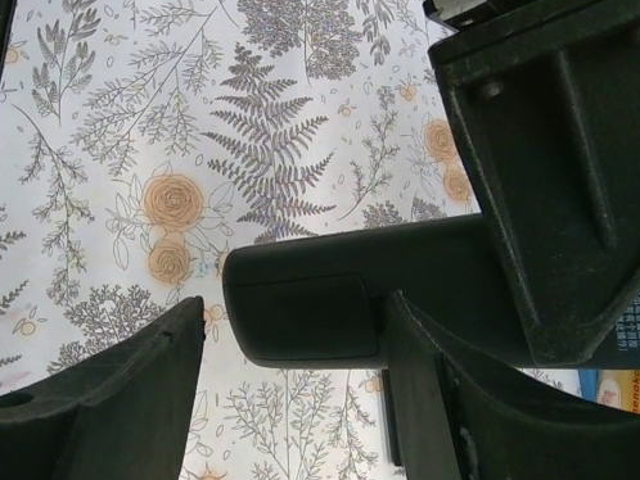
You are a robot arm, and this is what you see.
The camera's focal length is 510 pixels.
The estimated depth of pixel (485,87) from the camera is 110 mm.
As for pixel (521,105) and pixel (404,282), the farther away is pixel (404,282).
The 3D distance between pixel (485,87) and pixel (521,105) comes to 10 mm.
Measured from the camera, the closer of pixel (228,14) and pixel (300,286) is pixel (300,286).
In this image, the depth of pixel (133,46) is roughly 346 mm.
The 3D distance between pixel (404,282) and pixel (133,46) comes to 292 mm.
